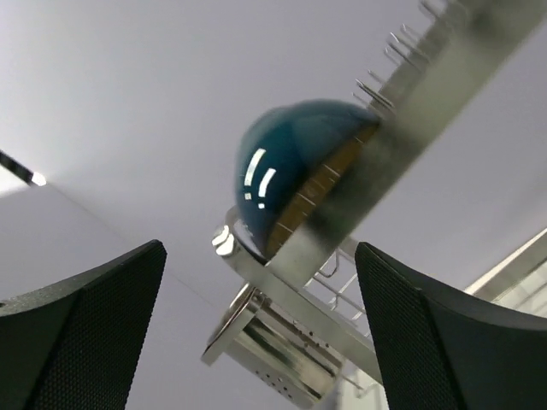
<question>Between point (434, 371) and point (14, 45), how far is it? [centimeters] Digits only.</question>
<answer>87.8</answer>
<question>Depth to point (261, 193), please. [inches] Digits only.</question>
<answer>8.0</answer>
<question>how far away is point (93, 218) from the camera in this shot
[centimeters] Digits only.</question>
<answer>78.3</answer>
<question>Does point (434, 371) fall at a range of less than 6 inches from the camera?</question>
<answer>yes</answer>
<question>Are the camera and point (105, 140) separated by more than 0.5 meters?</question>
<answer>yes</answer>
